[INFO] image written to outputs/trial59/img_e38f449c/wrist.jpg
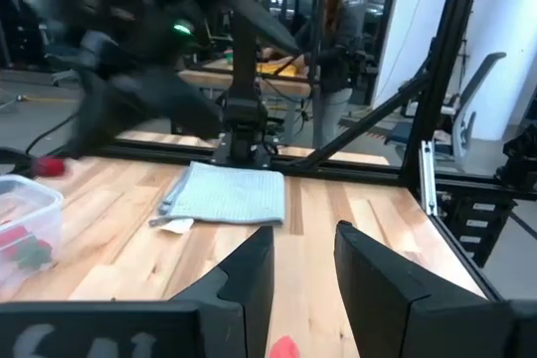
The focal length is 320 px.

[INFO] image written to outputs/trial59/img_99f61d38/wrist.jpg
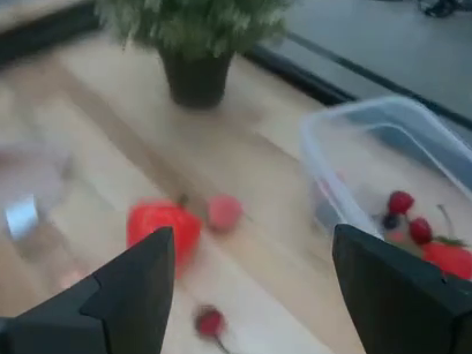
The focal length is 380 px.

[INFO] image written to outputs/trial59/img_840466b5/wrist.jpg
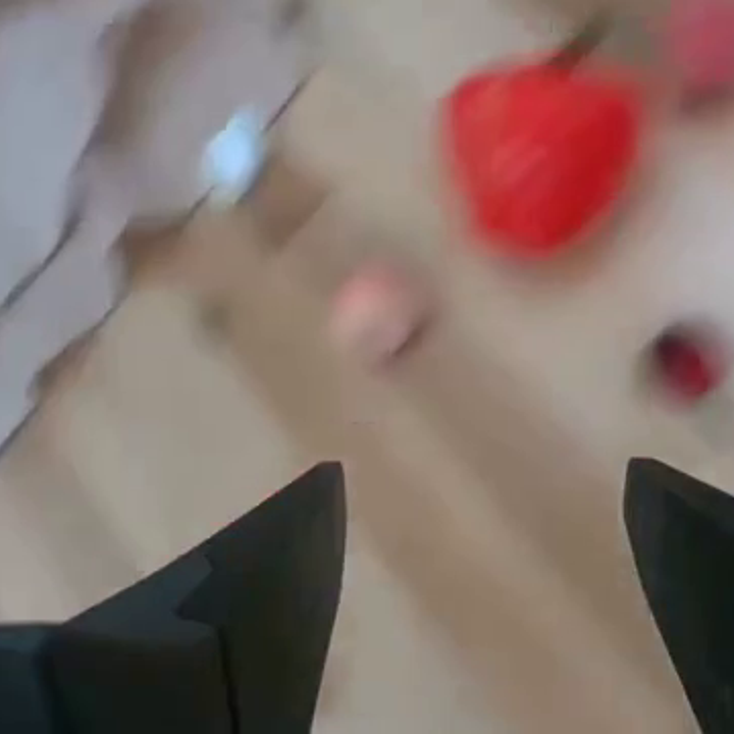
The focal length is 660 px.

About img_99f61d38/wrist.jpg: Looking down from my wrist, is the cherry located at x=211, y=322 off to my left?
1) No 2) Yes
2
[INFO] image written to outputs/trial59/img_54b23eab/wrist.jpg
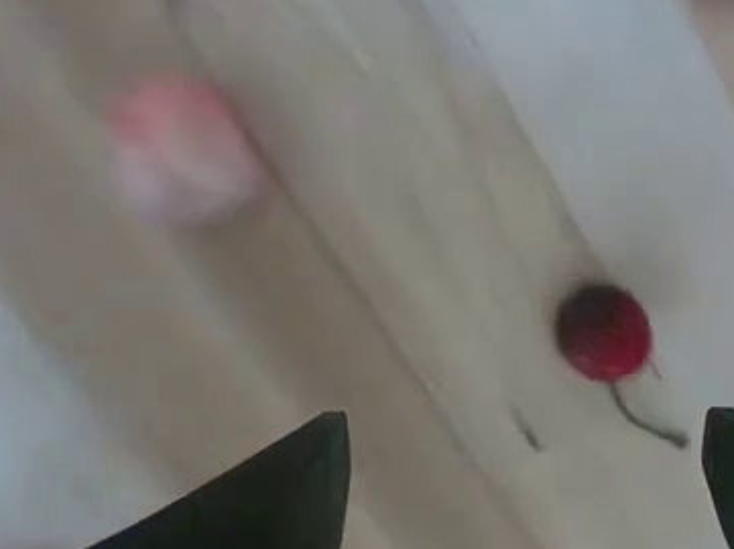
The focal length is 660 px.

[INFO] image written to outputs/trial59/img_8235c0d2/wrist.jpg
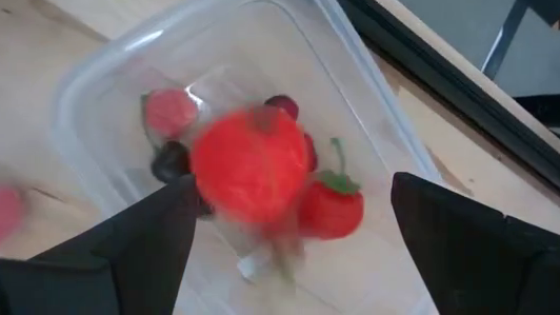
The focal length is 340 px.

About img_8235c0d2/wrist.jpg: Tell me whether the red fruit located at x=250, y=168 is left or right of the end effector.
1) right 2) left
2
